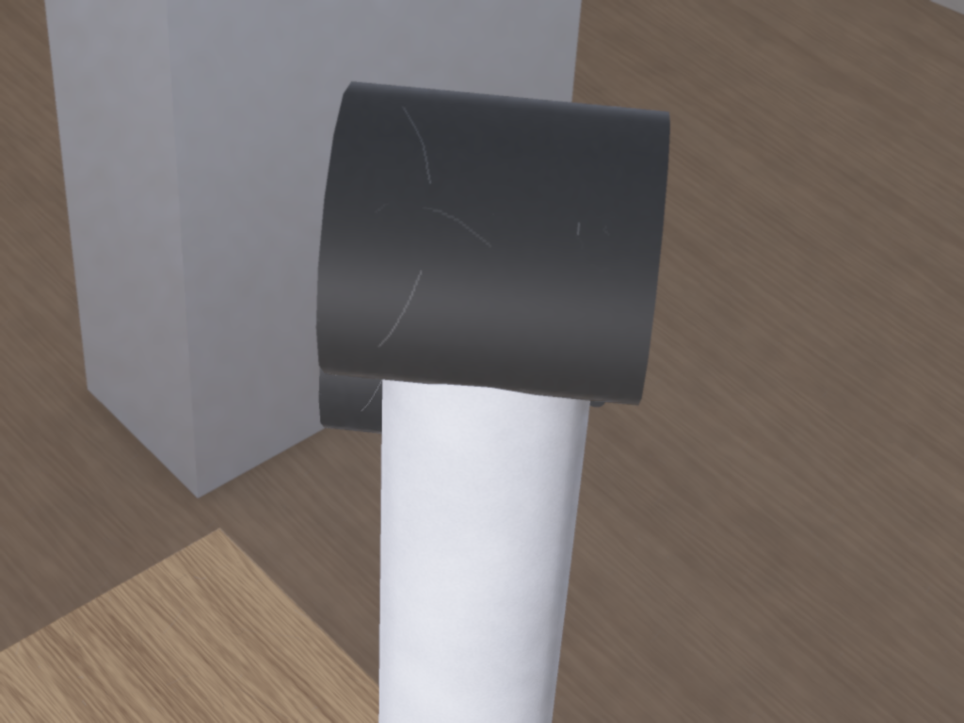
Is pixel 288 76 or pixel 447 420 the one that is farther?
pixel 288 76

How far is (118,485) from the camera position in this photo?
8.399 ft

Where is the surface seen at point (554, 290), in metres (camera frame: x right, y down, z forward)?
(0.015, -0.015, 0.437)

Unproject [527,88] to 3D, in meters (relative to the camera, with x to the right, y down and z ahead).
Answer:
(0.055, -0.326, 2.532)

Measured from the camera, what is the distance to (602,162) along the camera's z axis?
440 millimetres

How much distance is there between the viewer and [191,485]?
8.345 feet

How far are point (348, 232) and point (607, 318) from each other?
0.057m

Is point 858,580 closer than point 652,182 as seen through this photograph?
No

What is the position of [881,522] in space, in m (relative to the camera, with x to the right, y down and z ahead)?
(0.486, 0.196, 2.576)

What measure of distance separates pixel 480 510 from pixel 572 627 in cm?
195.7

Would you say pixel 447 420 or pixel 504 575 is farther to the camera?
pixel 504 575

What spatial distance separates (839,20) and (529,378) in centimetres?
301.1

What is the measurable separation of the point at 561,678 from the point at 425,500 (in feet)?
6.257

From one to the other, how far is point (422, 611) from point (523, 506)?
0.052m

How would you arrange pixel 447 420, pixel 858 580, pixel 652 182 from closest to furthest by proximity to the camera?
pixel 652 182 → pixel 447 420 → pixel 858 580

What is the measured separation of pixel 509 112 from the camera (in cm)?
45.1

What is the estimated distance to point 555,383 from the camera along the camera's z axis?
455 millimetres

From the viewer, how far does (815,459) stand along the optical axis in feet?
8.691

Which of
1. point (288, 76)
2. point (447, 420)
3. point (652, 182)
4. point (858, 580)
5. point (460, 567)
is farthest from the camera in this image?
point (858, 580)

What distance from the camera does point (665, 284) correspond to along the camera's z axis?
9.440ft

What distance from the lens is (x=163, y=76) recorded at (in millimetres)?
2134

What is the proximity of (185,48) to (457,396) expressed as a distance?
5.569 feet

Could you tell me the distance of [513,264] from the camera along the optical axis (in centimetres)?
43.7
